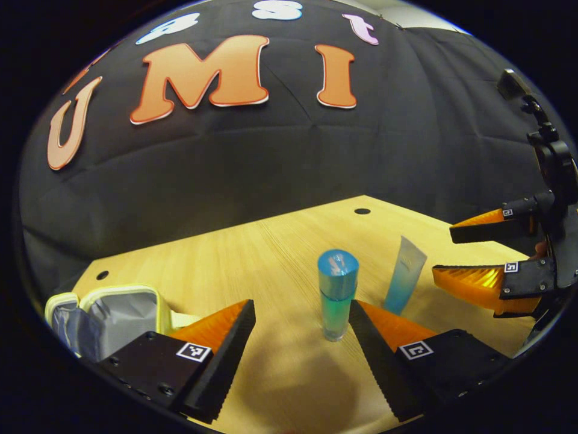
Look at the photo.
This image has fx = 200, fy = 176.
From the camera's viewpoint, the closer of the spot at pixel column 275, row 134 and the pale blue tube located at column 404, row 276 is the pale blue tube located at column 404, row 276.
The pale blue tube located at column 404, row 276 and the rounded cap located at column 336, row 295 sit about 3.9 in from each other.
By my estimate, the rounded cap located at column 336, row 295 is 5.9 in from the camera.
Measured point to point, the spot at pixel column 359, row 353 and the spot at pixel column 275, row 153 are 22.5 in apart.
